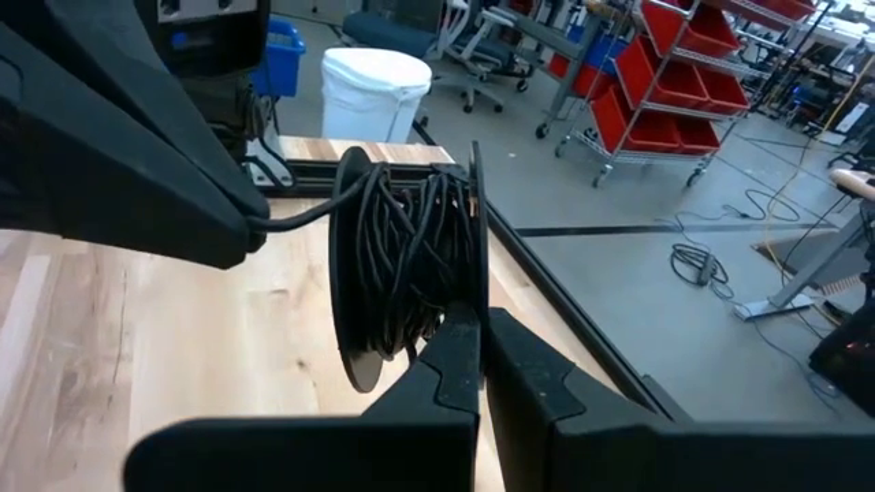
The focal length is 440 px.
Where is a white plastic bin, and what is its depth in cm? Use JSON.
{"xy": [375, 79], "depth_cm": 159.7}
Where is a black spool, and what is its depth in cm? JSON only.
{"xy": [362, 360], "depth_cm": 12.4}
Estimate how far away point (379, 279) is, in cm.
12.0
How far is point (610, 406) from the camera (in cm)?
6.1
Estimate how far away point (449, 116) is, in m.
3.28
